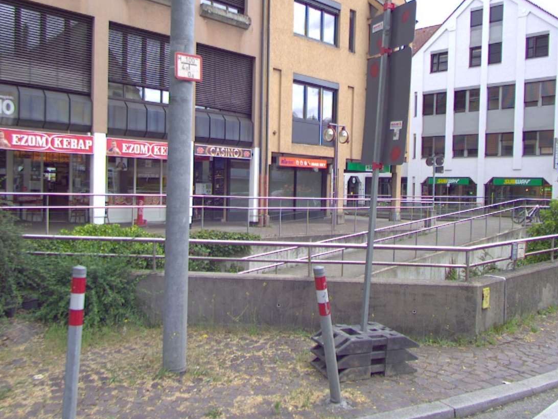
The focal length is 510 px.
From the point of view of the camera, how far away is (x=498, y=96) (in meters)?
40.2

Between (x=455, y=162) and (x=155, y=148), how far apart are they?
29544 millimetres

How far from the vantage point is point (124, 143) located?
51.7 feet

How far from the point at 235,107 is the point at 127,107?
4.65 meters

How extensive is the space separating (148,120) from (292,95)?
269 inches

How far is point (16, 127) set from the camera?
14631mm

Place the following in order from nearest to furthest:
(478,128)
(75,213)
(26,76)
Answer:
(26,76) → (75,213) → (478,128)

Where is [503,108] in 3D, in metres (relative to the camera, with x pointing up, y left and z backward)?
(7.11, -16.21, -37.89)

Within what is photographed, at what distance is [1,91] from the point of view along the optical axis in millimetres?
13186

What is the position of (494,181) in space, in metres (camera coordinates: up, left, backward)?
(2.09, -16.61, -40.36)

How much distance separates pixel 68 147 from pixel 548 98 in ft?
112

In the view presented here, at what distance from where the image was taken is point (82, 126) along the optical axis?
1493 centimetres

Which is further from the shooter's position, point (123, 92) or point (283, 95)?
point (283, 95)

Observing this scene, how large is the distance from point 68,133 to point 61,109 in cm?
70

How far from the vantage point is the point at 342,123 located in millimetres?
23402

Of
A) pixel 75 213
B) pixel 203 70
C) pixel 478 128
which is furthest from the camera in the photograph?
pixel 478 128

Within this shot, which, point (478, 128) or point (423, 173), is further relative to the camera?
point (423, 173)

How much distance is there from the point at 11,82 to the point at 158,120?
4.61 m

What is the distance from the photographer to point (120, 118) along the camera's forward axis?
15.7 metres

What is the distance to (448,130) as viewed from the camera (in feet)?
132

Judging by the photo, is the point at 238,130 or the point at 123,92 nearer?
the point at 123,92

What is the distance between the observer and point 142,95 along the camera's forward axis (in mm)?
16454

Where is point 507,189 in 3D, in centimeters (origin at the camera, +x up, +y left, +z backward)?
(150, -1724, -3975)
